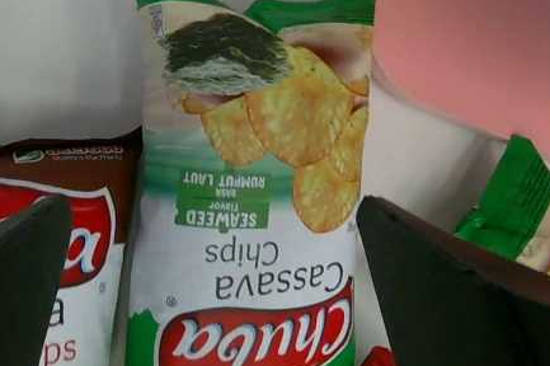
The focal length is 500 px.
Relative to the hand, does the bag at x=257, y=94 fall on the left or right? right
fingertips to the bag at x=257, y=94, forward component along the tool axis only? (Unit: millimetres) 102
